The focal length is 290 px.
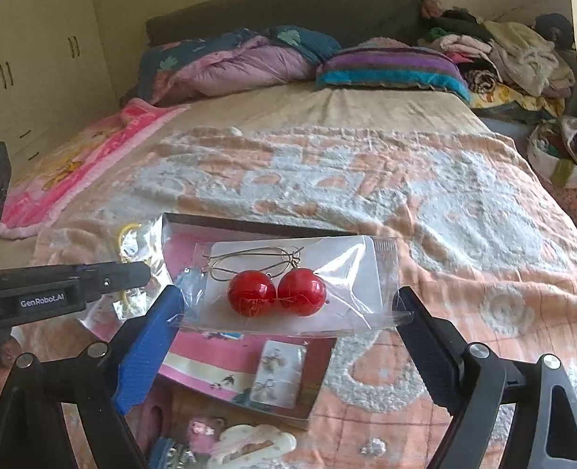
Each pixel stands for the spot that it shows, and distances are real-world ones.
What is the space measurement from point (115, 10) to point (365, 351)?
312.2 cm

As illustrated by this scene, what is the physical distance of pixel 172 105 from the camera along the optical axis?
4.116 feet

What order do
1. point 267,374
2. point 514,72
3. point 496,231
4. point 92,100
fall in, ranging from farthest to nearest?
point 92,100, point 514,72, point 496,231, point 267,374

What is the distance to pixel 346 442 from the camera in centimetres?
19.7

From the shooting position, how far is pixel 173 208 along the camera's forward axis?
1.654ft

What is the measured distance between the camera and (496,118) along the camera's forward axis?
1.12 m

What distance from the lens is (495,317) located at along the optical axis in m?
0.25

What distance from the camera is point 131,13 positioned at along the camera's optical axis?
1.75 m

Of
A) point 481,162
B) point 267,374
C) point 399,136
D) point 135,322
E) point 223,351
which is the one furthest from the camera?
point 399,136

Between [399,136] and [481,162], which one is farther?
[399,136]

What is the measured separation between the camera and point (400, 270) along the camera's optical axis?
32.9 centimetres

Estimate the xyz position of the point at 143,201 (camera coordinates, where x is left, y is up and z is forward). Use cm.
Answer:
(29.8, 6.3, 54.2)

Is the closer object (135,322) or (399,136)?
(135,322)

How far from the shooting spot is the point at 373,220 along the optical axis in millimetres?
407

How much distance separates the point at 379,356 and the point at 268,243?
0.644ft

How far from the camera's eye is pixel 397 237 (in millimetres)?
373

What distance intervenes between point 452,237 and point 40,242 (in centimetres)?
77.5

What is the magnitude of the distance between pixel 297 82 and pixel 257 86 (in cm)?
18.9

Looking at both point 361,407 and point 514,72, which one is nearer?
point 361,407

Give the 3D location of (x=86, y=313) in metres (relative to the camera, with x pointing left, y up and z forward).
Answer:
(0.260, -0.108, 0.299)

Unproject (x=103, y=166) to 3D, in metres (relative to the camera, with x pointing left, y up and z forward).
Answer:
(0.576, 0.202, 0.753)

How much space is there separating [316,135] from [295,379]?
56.7 cm

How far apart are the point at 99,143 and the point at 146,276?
1032 mm
